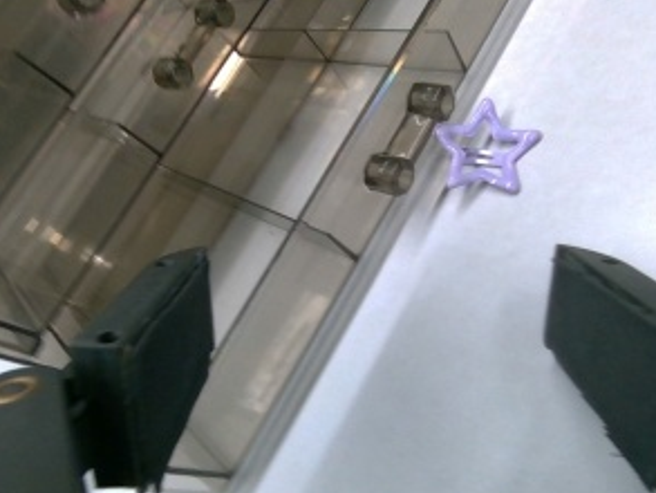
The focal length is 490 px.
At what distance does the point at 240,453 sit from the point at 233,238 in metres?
0.082

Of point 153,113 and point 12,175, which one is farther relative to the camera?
point 153,113

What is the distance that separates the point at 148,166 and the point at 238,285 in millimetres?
52

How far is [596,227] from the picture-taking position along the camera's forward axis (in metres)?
0.117

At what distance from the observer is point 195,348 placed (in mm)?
87

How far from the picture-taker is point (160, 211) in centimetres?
17.5

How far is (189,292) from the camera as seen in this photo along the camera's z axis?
0.084 m

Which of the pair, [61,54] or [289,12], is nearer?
[61,54]

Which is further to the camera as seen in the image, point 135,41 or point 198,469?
point 135,41

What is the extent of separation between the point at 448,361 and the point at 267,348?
4.8cm

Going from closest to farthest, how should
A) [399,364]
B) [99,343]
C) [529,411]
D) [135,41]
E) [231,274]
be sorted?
[99,343] → [529,411] → [399,364] → [135,41] → [231,274]

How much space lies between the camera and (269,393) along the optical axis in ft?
0.455

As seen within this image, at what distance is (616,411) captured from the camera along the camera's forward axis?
3.00 inches

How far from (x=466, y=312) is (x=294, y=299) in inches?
1.81

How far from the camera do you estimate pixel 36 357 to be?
0.522 ft

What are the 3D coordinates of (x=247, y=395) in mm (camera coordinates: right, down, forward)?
(-22, 40, 132)

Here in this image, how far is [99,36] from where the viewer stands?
146 millimetres

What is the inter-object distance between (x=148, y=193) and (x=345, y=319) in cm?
8.3

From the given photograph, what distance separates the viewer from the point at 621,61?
5.23 inches

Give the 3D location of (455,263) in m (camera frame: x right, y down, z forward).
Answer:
(0.035, 0.005, 0.134)

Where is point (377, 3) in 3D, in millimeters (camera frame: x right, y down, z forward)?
(21, -104, 208)

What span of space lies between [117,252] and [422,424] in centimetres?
11.6

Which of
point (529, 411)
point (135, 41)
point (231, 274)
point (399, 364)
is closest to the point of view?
point (529, 411)
